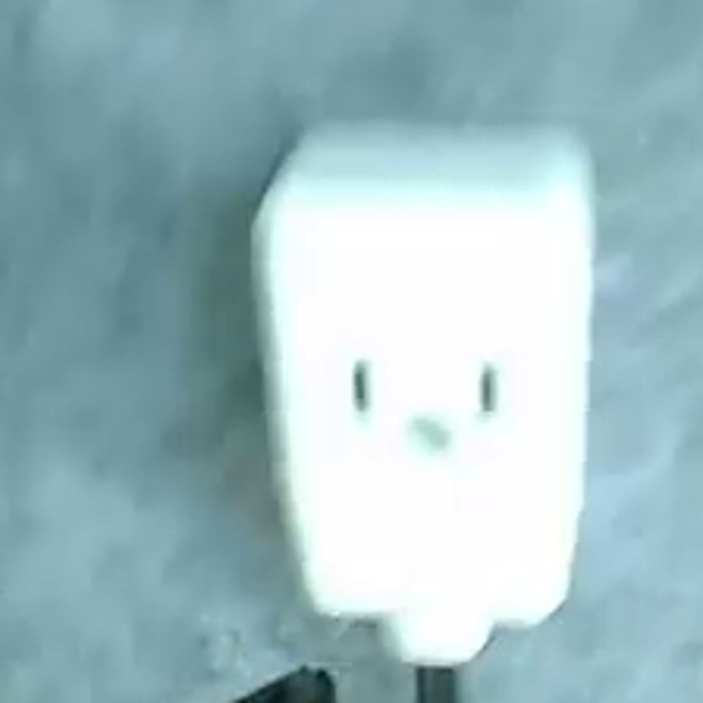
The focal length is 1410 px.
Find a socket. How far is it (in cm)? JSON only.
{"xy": [428, 384], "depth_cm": 12.8}
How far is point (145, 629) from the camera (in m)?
0.172
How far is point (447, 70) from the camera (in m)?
0.135
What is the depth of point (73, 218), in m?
0.144
